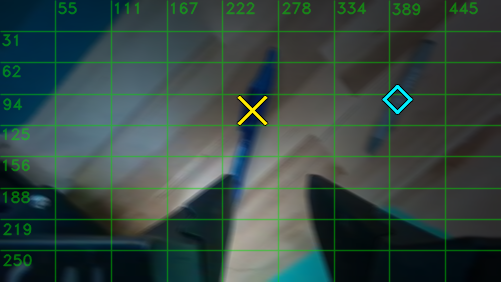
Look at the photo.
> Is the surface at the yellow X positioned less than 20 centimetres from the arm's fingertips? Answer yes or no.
Yes.
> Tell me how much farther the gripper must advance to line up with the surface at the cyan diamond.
About 9.0 centimetres.
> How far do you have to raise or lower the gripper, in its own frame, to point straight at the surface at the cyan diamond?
Up by 2.2 centimetres.
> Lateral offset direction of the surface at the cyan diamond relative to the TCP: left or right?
Right.
